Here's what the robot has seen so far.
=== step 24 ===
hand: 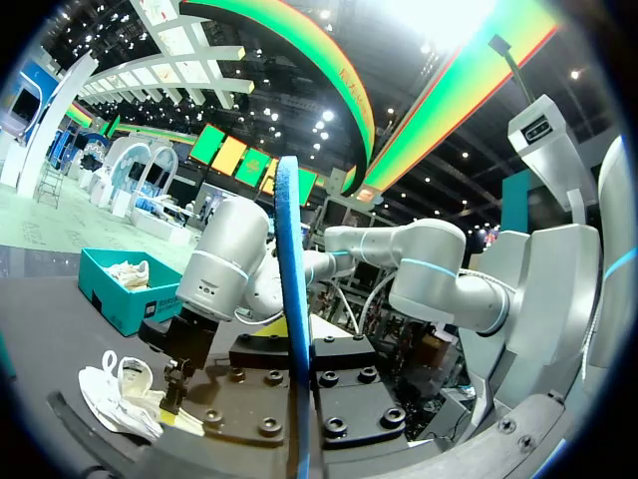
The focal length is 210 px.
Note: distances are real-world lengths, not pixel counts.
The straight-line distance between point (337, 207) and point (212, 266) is 218 centimeters.
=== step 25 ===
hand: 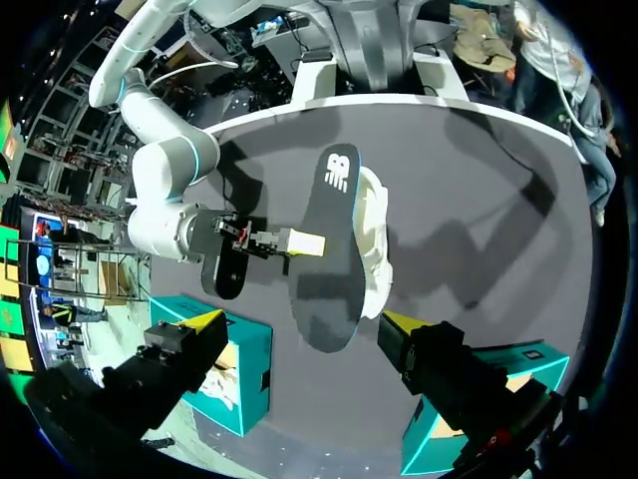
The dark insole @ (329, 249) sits 23 centimeters from the camera.
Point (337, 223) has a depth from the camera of 24 centimeters.
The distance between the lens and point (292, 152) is 53 centimeters.
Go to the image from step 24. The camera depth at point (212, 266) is 26 centimeters.
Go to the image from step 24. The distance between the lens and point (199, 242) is 28 centimeters.
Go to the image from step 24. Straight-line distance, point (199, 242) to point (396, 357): 289 centimeters.
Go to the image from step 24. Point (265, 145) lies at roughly 670 centimeters from the camera.
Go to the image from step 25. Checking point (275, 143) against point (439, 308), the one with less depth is point (439, 308).
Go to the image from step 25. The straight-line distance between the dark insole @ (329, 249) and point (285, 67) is 135 centimeters.
